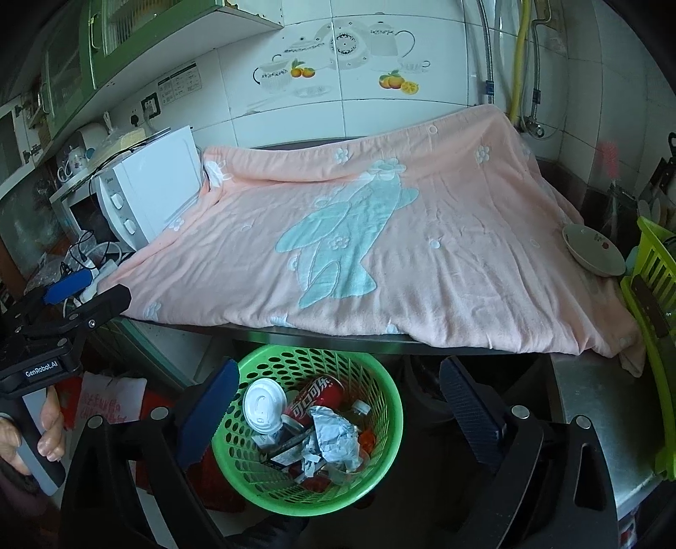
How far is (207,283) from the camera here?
414 mm

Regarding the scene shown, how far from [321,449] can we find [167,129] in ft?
2.680

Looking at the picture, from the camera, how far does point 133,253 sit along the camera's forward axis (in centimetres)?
54.5

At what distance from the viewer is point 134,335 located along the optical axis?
487 mm

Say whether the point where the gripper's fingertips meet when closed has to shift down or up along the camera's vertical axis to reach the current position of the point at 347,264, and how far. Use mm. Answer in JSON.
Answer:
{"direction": "up", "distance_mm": 74}

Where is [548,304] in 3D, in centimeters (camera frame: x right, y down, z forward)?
(32.3, 2.7, 30.2)

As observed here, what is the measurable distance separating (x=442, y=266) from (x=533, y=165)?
463mm

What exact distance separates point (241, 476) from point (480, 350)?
361 mm

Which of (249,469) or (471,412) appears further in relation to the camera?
(249,469)

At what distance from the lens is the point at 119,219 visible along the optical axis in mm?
453

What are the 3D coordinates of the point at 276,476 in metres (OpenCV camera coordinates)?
(-0.104, 0.325, 0.354)

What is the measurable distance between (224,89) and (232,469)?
871 mm

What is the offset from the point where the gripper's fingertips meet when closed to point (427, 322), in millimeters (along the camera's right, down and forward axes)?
(110, 6, 177)

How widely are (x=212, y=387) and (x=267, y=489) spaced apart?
30.8 cm

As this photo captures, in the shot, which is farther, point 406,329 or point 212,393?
point 406,329

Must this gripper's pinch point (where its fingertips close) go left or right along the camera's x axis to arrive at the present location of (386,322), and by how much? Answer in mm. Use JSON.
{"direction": "right", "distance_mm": 57}

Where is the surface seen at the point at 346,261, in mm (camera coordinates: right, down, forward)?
(14, -42, 423)

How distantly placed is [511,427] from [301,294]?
13.17 inches

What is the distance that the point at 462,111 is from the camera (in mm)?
475

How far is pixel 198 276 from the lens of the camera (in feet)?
1.411

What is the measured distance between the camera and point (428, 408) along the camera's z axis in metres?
0.630

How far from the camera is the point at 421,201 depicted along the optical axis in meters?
0.547

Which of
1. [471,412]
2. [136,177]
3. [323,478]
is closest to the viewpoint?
[471,412]

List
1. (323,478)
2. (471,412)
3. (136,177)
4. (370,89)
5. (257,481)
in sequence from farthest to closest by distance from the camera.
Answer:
(370,89)
(136,177)
(323,478)
(257,481)
(471,412)

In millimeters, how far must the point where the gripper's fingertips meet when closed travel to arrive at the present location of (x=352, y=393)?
348

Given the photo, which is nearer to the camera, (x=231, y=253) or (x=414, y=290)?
(x=414, y=290)

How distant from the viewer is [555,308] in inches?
11.59
